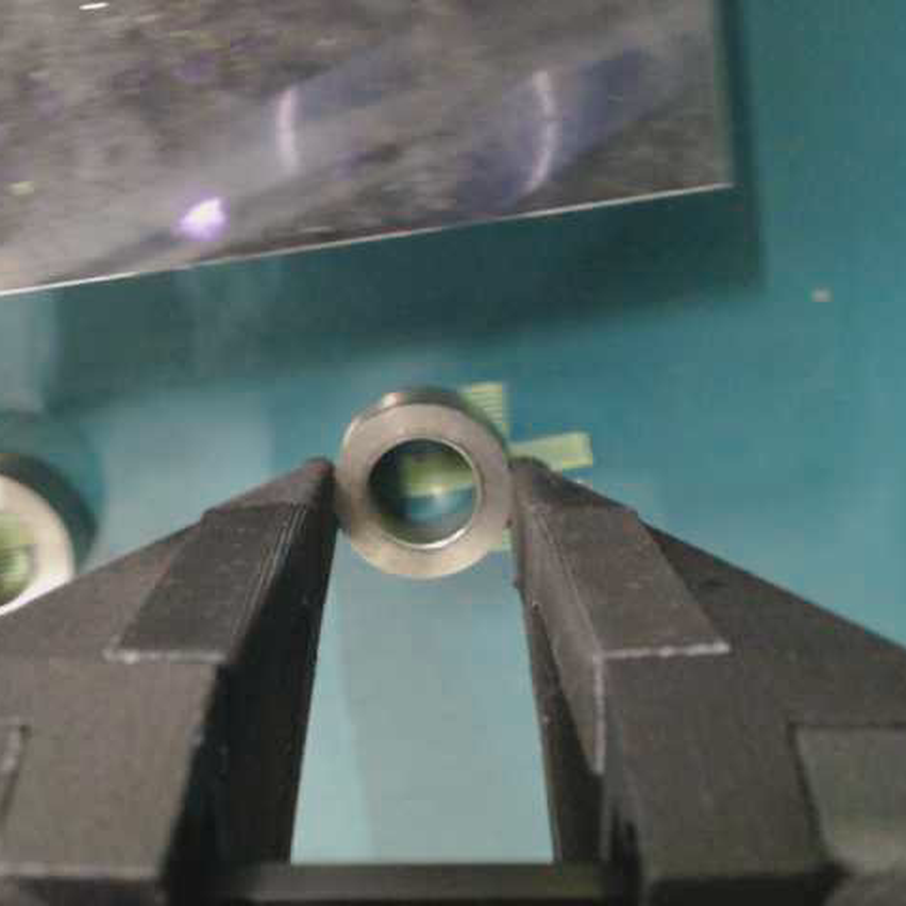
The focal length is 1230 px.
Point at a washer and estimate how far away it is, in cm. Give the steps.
Position in the image: (427, 423)
Edges: (423, 389), (423, 578)
Apparent size = 578 - 389 = 189 px
Real size ≈ 2.5 cm
Distance from the camera = focal length * real size / apparent size = 1230 * 2.5 / 189 = 16.3 cm
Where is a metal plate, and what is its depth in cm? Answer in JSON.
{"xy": [29, 142], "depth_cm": 13.7}
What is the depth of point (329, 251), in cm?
16.7
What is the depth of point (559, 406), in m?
0.173
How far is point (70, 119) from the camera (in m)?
0.137
